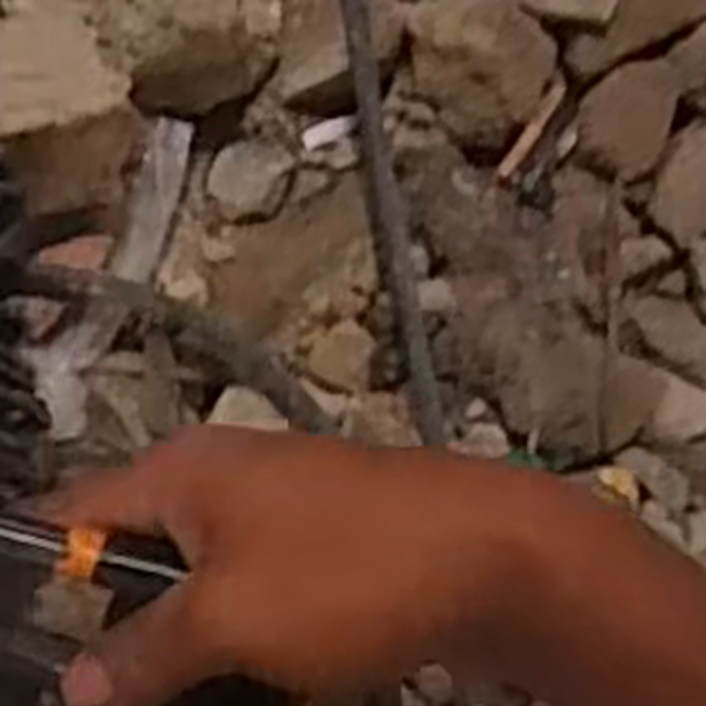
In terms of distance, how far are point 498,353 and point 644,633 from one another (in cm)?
23.7

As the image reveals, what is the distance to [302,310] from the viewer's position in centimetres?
55.6

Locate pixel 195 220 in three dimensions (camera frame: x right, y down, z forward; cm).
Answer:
(-5.8, -4.8, 55.3)

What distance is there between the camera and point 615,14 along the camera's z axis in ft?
1.863

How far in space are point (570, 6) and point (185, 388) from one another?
19.7cm

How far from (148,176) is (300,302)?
2.83 inches

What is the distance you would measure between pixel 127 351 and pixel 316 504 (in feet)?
0.667

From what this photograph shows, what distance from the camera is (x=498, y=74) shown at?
0.556m

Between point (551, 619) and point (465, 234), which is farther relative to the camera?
point (465, 234)

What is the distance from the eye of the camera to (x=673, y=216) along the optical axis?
0.587 metres

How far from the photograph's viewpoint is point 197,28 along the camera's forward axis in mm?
505

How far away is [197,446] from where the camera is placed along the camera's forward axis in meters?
0.374

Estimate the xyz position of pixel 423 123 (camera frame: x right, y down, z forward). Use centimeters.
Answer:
(2.5, -8.5, 56.2)

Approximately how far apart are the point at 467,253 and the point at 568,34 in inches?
3.50

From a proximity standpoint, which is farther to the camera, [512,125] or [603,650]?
[512,125]

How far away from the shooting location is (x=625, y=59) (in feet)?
1.900

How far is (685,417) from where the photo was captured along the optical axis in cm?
57.7

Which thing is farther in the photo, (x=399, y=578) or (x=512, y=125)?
(x=512, y=125)

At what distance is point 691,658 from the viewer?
32.9 cm

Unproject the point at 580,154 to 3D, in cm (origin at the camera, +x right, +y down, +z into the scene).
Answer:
(8.5, -7.5, 58.0)

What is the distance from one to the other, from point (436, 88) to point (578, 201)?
0.229 feet
